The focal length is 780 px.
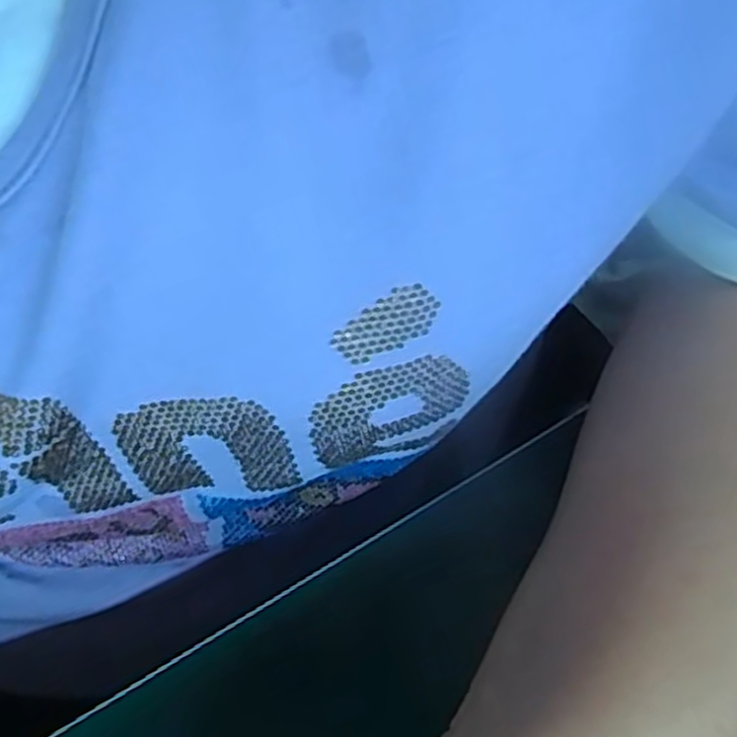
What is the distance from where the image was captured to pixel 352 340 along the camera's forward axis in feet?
0.568

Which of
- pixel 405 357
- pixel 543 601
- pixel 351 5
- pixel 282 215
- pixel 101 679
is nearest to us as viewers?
pixel 351 5

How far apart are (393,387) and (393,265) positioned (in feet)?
0.107

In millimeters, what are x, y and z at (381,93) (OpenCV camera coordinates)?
(2, -49, 141)

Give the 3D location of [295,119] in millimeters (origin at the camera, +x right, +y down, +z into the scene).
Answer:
(-13, -45, 142)

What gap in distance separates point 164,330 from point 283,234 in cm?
3.3

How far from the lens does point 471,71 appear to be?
140 mm

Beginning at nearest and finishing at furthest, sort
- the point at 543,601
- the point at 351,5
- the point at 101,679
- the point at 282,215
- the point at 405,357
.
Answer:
the point at 351,5 → the point at 282,215 → the point at 405,357 → the point at 543,601 → the point at 101,679

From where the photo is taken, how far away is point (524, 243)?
0.549 ft

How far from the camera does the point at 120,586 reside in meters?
0.298

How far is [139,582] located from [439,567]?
0.398 ft

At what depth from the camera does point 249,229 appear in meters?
0.153

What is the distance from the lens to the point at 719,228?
0.200 m

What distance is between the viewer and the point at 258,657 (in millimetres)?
244

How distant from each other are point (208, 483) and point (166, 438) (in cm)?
3.0

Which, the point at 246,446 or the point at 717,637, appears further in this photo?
the point at 246,446

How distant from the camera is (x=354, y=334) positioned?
0.172 metres

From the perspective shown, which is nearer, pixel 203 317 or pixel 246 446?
pixel 203 317

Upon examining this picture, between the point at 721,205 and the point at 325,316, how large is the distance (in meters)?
0.105

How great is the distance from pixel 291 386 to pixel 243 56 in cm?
7.3

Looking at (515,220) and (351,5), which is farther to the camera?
(515,220)

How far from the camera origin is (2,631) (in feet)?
0.978

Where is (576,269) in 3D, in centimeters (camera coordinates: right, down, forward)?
(4.8, -2.3, 18.1)
